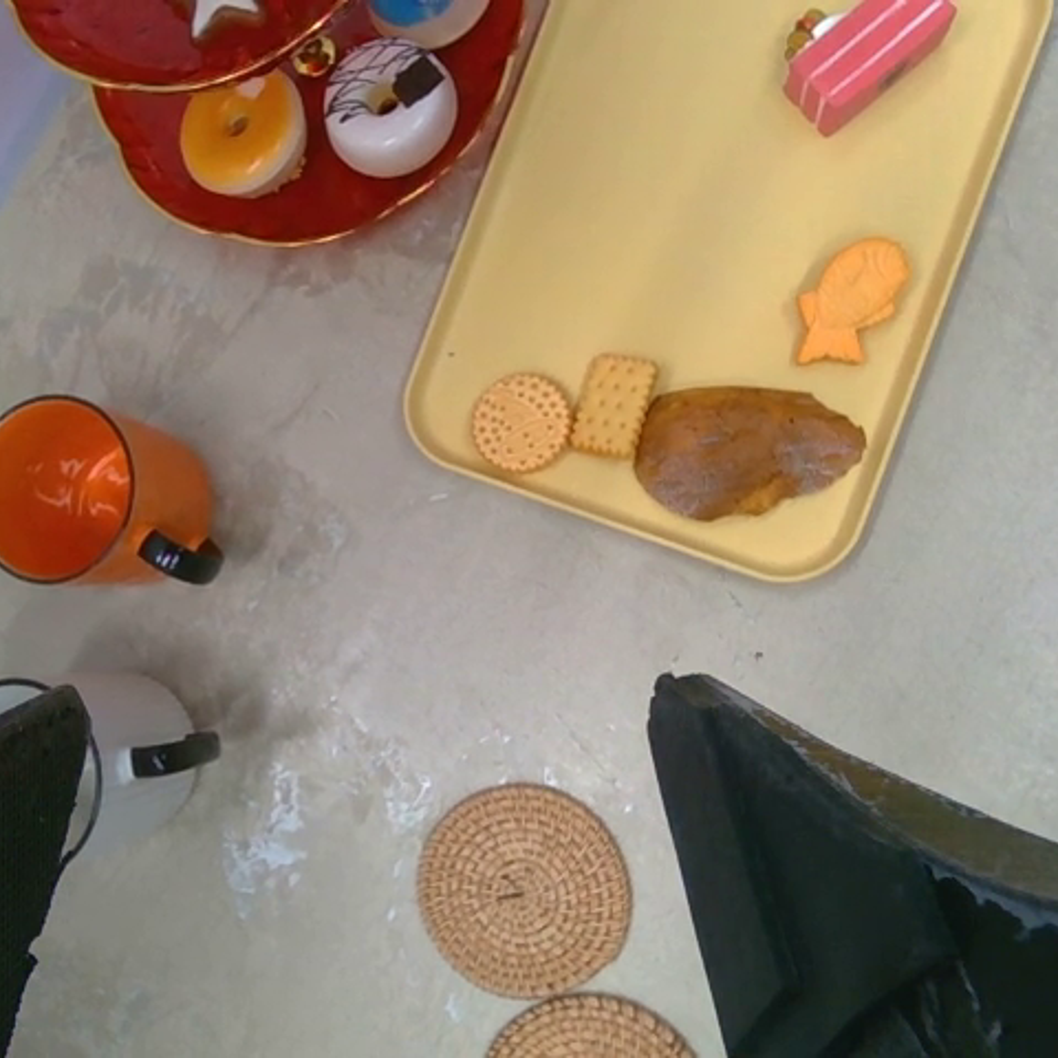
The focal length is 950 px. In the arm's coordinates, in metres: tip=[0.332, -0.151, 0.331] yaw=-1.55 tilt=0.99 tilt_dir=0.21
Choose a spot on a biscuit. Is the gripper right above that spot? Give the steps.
Biscuit: at (622, 375)
Going straight down, the gripper lands at: (597, 676)
Gap right in the picture ≈ 0.017 m
Gap up in the picture ≈ 0.140 m
Picture right, in the arm's axes = (cos(yaw), sin(yaw)) = (cos(-1.55), sin(-1.55)) = (0.021, -1.000)
Picture up, in the arm's axes = (-sin(yaw), cos(yaw)) = (1.000, 0.021)
Move = gap right · picture right + gap up · picture up = 0.017 · (0.021, -1.000) + 0.140 · (1.000, 0.021) = (0.140, -0.014) m
Target = tip + move = (0.332, -0.151) + (0.140, -0.014) = (0.472, -0.165) m
Distance to move = √(0.140² + (-0.014)²) = 0.141 m
Lined up (within 0.02 m)? 0.141 ≥ 0.02, so no
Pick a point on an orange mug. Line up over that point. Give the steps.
Orange mug: at (84, 486)
Going straight down, the gripper lands at: (597, 676)
Gap right in the picture ≈ -0.259 m
Gap up in the picture ≈ 0.097 m
Picture right, in the arm's axes = (cos(yaw), sin(yaw)) = (cos(-1.55), sin(-1.55)) = (0.021, -1.000)
Picture up, in the arm's axes = (-sin(yaw), cos(yaw)) = (1.000, 0.021)
Move = gap right · picture right + gap up · picture up = -0.259 · (0.021, -1.000) + 0.097 · (1.000, 0.021) = (0.092, 0.261) m
Target = tip + move = (0.332, -0.151) + (0.092, 0.261) = (0.424, 0.110) m
Distance to move = √(0.092² + 0.261²) = 0.277 m
Lined up to begin with (within 0.02 m)? 0.277 ≥ 0.02, so no
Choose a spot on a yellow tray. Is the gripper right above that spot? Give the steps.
Yellow tray: at (668, 210)
Going straight down, the gripper lands at: (597, 676)
Gap right in the picture ≈ 0.040 m
Gap up in the picture ≈ 0.223 m
Picture right, in the arm's axes = (cos(yaw), sin(yaw)) = (cos(-1.55), sin(-1.55)) = (0.021, -1.000)
Picture up, in the arm's axes = (-sin(yaw), cos(yaw)) = (1.000, 0.021)
Move = gap right · picture right + gap up · picture up = 0.040 · (0.021, -1.000) + 0.223 · (1.000, 0.021) = (0.224, -0.035) m
Target = tip + move = (0.332, -0.151) + (0.224, -0.035) = (0.556, -0.186) m
Distance to move = √(0.224² + (-0.035)²) = 0.227 m
Lined up (within 0.02 m)? 0.227 ≥ 0.02, so no
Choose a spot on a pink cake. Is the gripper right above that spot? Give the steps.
Pink cake: at (889, 42)
Going straight down, the gripper lands at: (597, 676)
Gap right in the picture ≈ 0.138 m
Gap up in the picture ≈ 0.277 m
Picture right, in the arm's axes = (cos(yaw), sin(yaw)) = (cos(-1.55), sin(-1.55)) = (0.021, -1.000)
Picture up, in the arm's axes = (-sin(yaw), cos(yaw)) = (1.000, 0.021)
Move = gap right · picture right + gap up · picture up = 0.138 · (0.021, -1.000) + 0.277 · (1.000, 0.021) = (0.280, -0.132) m
Target = tip + move = (0.332, -0.151) + (0.280, -0.132) = (0.612, -0.283) m
Distance to move = √(0.280² + (-0.132)²) = 0.310 m
Lined up (within 0.02 m)? 0.310 ≥ 0.02, so no
